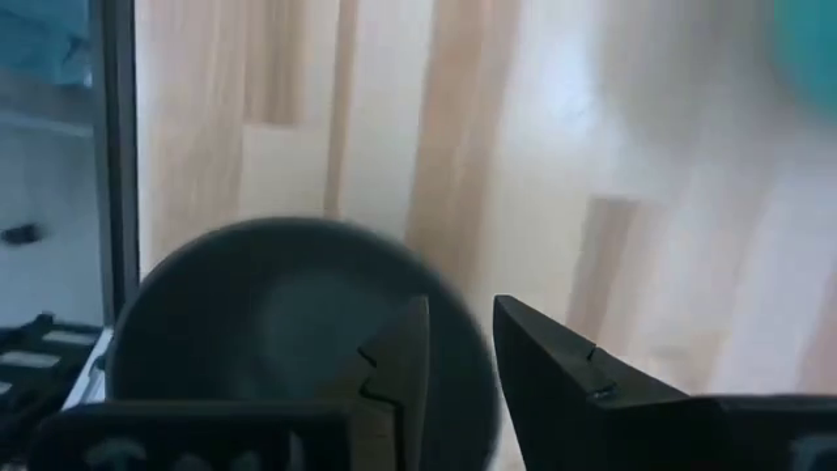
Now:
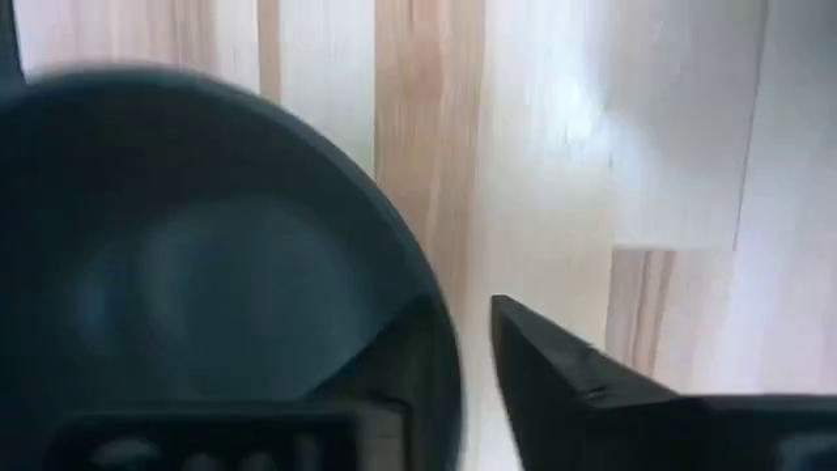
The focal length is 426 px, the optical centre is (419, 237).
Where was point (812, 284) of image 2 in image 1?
[725, 241]
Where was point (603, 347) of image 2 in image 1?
[574, 275]
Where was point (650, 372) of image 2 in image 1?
[606, 296]
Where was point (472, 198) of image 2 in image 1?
[491, 150]
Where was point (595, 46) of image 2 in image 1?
[597, 45]
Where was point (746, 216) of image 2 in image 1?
[687, 186]
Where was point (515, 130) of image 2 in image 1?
[530, 101]
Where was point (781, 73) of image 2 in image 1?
[724, 84]
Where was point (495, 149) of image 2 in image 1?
[512, 115]
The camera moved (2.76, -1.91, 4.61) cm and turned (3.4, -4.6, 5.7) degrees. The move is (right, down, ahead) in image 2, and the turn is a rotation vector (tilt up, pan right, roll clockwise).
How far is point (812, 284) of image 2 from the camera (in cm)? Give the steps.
Same point in image 1: (725, 241)
Lens distortion: small
Corrected for the turn = (725, 241) rotated by (-3.4, 4.6, -5.7) degrees = (780, 233)
Parallax in y = 233 - 284 = -51 px
Pixels from centre = 233 - 237 = -4 px
Depth = (focal length * move down - pixels from centre * move ahead) / parallax = (426 * (-1.91) - (-4) * 4.61) / (-51) = (-813.66 - (-18.44)) / (-51) = -795.22 / (-51) = 15.6 cm
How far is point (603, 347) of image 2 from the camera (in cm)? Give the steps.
Same point in image 1: (574, 275)
Lens distortion: small
Corrected for the turn = (574, 275) rotated by (-3.4, 4.6, -5.7) degrees = (620, 284)
Parallax in y = 284 - 347 = -63 px
Pixels from centre = 284 - 237 = 47 px
Depth = (focal length * move down - pixels from centre * move ahead) / parallax = (426 * (-1.91) - 47 * 4.61) / (-63) = (-813.66 - 216.67) / (-63) = -1030.33 / (-63) = 16.4 cm
